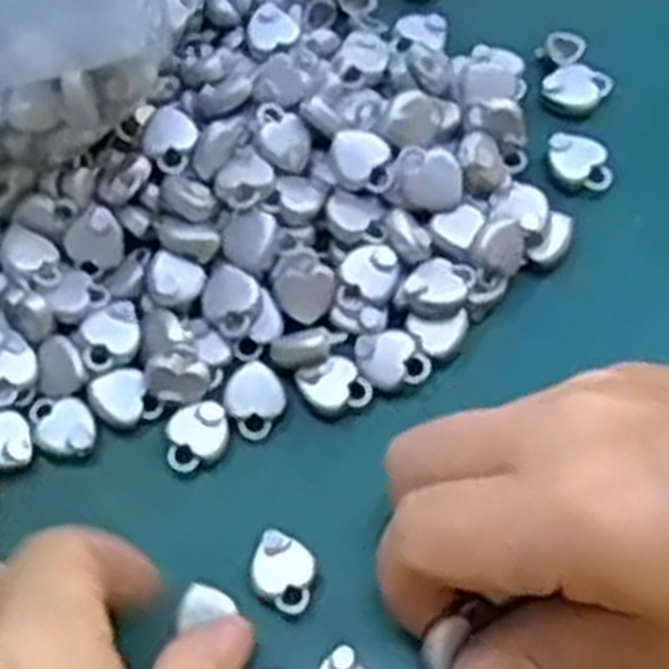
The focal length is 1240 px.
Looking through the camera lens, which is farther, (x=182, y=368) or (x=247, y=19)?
(x=247, y=19)

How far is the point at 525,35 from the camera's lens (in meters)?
0.396

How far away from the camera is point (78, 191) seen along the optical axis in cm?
34.8

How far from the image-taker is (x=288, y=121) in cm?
35.6

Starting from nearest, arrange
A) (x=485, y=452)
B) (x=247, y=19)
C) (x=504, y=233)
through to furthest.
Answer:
1. (x=485, y=452)
2. (x=504, y=233)
3. (x=247, y=19)

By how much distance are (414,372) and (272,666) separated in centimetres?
8.7

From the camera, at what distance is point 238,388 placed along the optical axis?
0.335 meters

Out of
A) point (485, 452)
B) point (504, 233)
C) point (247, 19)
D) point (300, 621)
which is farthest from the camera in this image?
point (247, 19)

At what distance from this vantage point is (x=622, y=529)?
257 millimetres

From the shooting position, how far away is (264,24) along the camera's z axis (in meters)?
0.383

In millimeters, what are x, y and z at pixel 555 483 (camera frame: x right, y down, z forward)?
(46, 31, 263)

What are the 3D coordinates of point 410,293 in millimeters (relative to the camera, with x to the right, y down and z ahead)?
(20, -11, 340)

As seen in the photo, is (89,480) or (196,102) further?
(196,102)

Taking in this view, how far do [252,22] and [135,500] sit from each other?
153 millimetres

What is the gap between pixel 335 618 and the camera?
12.36 inches

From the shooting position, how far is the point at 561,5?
401 millimetres

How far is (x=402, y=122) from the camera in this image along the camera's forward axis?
0.353 metres

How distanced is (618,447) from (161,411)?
0.128 meters

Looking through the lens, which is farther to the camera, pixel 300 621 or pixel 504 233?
pixel 504 233

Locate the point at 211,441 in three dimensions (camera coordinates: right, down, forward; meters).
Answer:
(-0.033, 0.029, 0.330)

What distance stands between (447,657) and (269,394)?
0.084 m

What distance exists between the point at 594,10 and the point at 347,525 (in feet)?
0.608

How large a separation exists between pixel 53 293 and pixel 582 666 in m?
0.166
